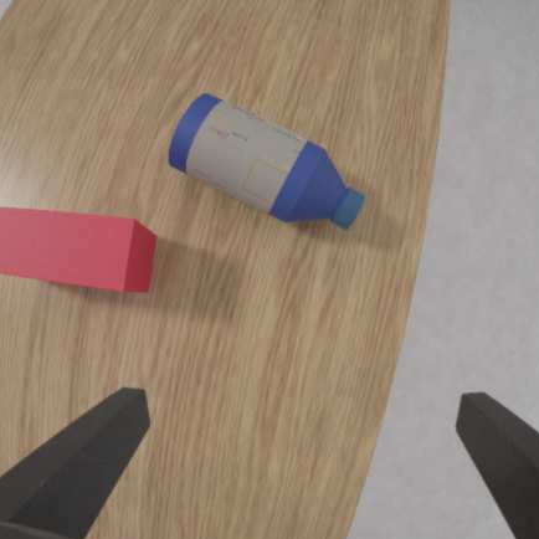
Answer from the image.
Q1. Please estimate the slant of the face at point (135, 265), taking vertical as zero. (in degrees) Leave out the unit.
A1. 0

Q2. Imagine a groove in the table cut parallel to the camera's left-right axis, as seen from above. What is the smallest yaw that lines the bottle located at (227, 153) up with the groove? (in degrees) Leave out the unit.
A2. 26

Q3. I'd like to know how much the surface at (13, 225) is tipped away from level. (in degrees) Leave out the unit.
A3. 0

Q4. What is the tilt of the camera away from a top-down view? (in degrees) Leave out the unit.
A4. 6

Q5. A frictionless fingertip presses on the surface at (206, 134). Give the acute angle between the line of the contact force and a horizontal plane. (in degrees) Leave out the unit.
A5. 74

